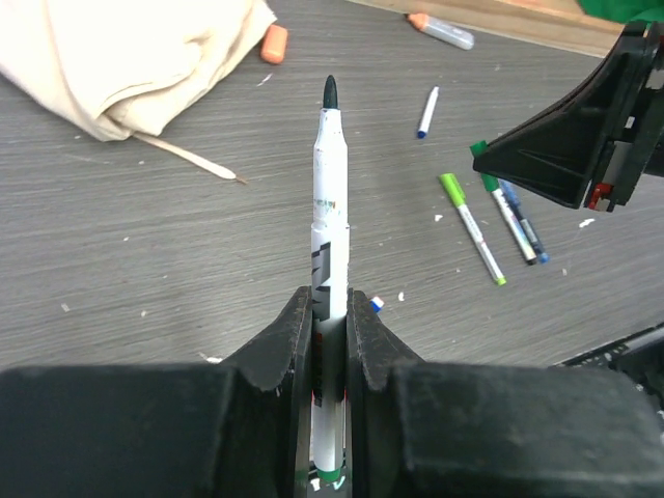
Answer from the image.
### What is the distance between the camera and the spot at (145, 245)?
It's roughly 34.4 centimeters from the lens.

### What is the distance between the camera and the white pen at (330, 208)?
It's roughly 9.8 centimeters from the lens.

### What is the distance between the camera and the spot at (465, 243)?
It's roughly 46.0 centimeters from the lens.

### What is the distance between the camera and the spot at (31, 50)?
It's roughly 32.4 centimeters from the lens.

### What is the distance between the camera and the spot at (482, 125)?
It's roughly 52.6 centimeters from the lens.

### What is the distance between the camera and the spot at (607, 105)?
It's roughly 23.2 centimeters from the lens.

### Between the spot at (31, 50) and the white pen at (330, 208), how far is it?
I'd say 36.5 centimeters.

